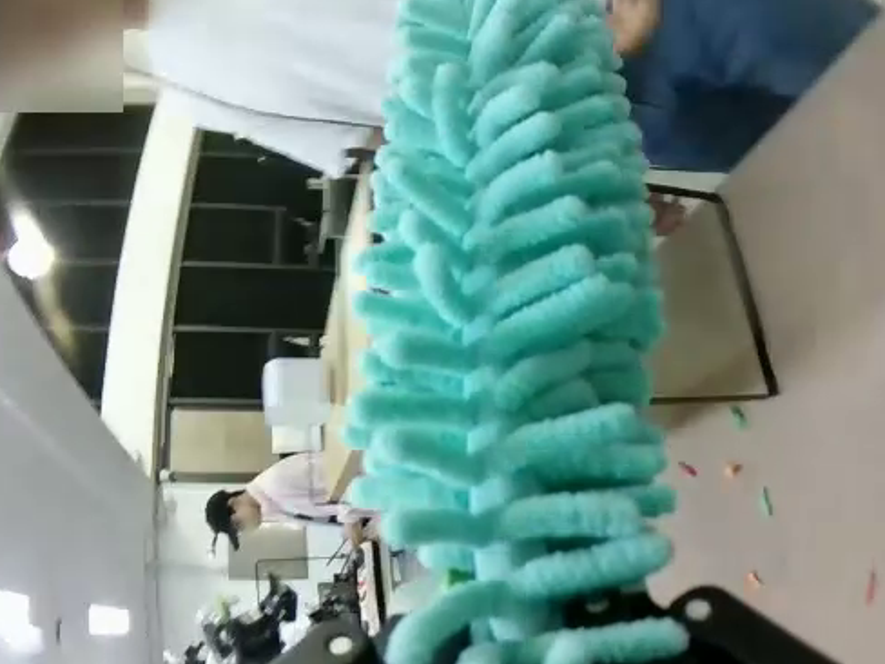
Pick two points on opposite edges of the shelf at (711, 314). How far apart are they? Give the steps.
Physical size ≈ 20.6 cm
Opposite edges: (707, 193), (715, 401)
Size in the image = √((715 - 707)² + (401 - 193)²) = 208 px
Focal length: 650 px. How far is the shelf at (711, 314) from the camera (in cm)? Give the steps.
Distance = focal length · physical size / size in the image = 650 · 20.6 / 208 = 64.4 cm
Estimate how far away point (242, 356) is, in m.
5.616
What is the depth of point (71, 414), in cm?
328.4
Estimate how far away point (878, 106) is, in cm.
41.4
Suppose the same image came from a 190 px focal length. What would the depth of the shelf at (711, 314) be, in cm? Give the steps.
Distance = focal length · physical size / size in the image = 190 · 20.6 / 208 = 18.8 cm
